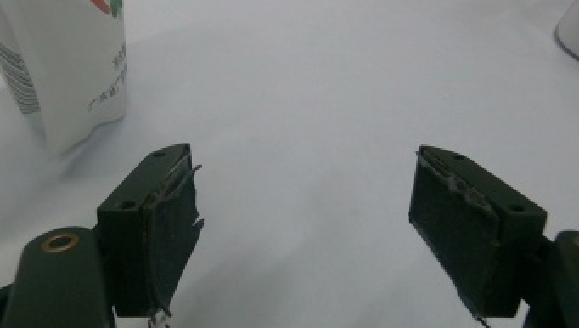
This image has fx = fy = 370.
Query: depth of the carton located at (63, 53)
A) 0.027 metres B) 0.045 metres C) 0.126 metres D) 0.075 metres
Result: C)
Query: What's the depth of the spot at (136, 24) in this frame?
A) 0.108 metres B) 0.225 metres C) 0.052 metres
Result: B)
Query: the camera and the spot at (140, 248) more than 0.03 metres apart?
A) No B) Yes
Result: B)
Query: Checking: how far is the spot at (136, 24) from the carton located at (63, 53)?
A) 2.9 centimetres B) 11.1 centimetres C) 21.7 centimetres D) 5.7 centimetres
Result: B)
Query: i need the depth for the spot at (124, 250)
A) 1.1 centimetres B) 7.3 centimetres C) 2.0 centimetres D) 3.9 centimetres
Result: B)
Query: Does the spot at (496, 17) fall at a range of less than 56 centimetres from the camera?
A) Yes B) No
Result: A)
